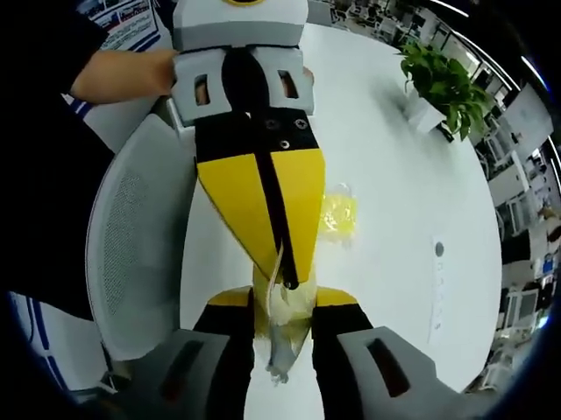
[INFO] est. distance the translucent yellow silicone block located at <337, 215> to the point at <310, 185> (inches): 10.5
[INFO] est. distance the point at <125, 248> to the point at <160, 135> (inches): 8.4
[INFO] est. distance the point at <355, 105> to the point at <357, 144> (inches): 7.0
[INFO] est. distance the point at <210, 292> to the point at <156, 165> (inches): 9.9
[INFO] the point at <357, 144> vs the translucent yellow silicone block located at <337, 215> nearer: translucent yellow silicone block located at <337, 215>
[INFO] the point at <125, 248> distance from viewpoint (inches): 8.5
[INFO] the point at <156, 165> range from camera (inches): 11.0
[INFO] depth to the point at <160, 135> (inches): 11.0
